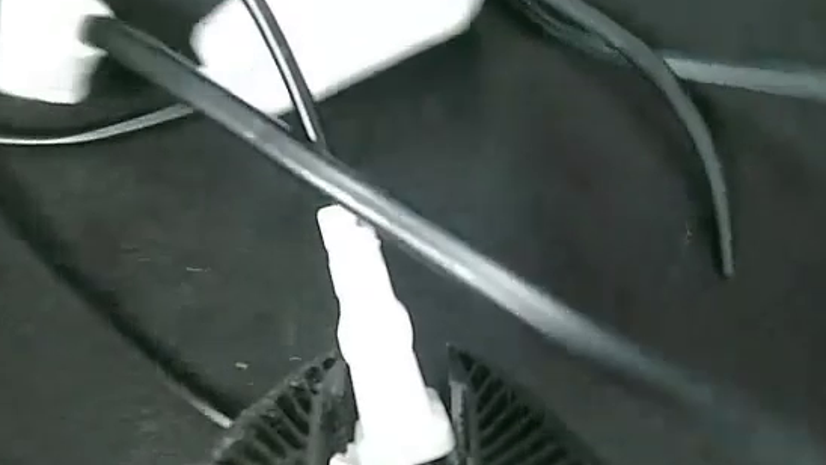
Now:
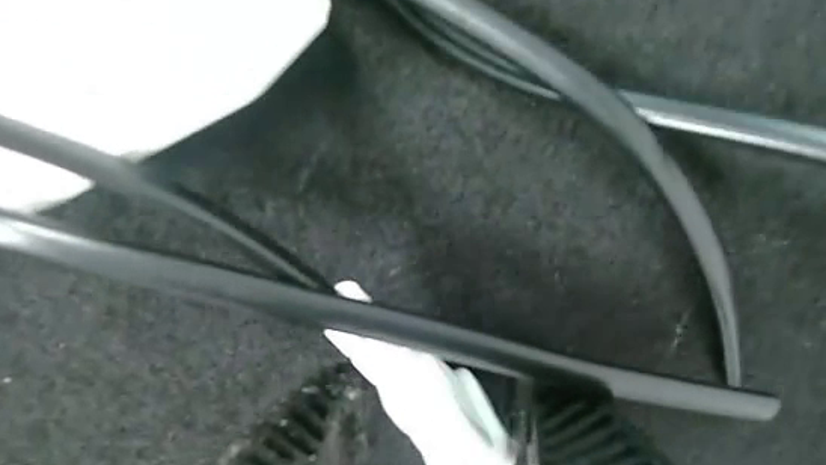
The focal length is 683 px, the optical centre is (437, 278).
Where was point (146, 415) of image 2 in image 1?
[288, 298]
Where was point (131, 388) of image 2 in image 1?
[280, 275]
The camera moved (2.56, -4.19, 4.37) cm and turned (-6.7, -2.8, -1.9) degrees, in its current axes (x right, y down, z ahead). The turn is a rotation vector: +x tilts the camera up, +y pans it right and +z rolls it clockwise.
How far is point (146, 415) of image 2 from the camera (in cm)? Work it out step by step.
Same point in image 1: (288, 298)
Lens distortion: small
With the camera's turn undone = (288, 298) rotated by (6.7, 2.8, 1.9) degrees = (323, 214)
Shift in y = 214 − 415 = -201 px
Pixels from centre = 214 − 278 = -64 px
Depth = (focal length × move down − pixels from centre × move ahead) ÷ shift = (683 × (-4.19) − (-64) × 4.37) ÷ (-201) = (-2861.77 − (-279.68)) ÷ (-201) = -2582.09 ÷ (-201) = 12.8 cm
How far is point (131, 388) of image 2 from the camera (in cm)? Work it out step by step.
Same point in image 1: (280, 275)
Lens distortion: small
With the camera's turn undone = (280, 275) rotated by (6.7, 2.8, 1.9) degrees = (315, 190)
Shift in y = 190 − 388 = -198 px
Pixels from centre = 190 − 278 = -88 px
Depth = (focal length × move down − pixels from centre × move ahead) ÷ shift = (683 × (-4.19) − (-88) × 4.37) ÷ (-198) = (-2861.77 − (-384.56)) ÷ (-198) = -2477.21 ÷ (-198) = 12.5 cm
